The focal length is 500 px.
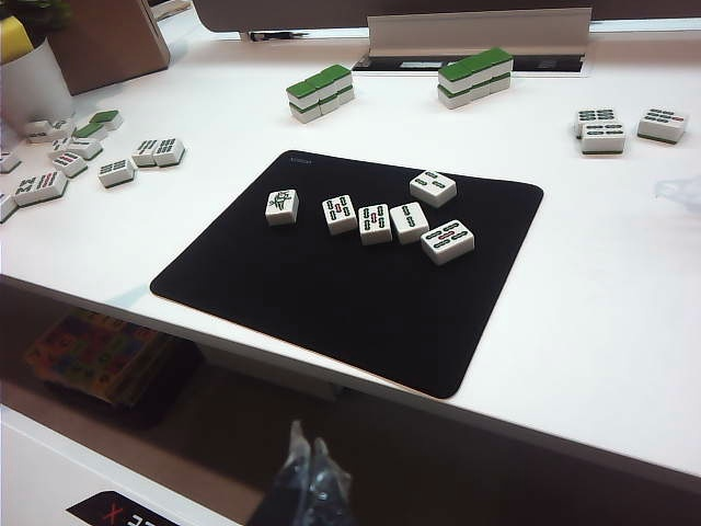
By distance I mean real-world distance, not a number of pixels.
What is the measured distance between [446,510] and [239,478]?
1.673 feet

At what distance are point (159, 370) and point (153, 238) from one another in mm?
876

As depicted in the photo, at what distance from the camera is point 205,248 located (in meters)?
0.592

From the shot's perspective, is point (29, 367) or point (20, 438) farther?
point (29, 367)

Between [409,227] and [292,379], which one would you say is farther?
[292,379]

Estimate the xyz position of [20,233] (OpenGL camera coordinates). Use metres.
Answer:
(-0.468, 0.038, -0.695)

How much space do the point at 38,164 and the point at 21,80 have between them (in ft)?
0.559

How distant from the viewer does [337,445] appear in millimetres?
1259

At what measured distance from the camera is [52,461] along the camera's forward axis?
425 mm

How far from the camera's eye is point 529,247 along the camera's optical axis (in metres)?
0.501

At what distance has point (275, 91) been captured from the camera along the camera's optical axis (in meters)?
0.879

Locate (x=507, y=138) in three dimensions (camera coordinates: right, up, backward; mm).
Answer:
(194, 158, -644)

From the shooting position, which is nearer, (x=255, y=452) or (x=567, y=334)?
(x=567, y=334)

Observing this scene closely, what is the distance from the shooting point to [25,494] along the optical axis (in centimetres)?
40.6

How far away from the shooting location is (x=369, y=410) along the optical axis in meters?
1.309

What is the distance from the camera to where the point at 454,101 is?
0.718m

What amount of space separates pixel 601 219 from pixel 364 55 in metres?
0.581

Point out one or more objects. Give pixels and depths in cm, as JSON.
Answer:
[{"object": "table", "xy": [613, 318], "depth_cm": 42.4}, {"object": "black rectangular mat", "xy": [330, 297], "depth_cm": 49.9}]
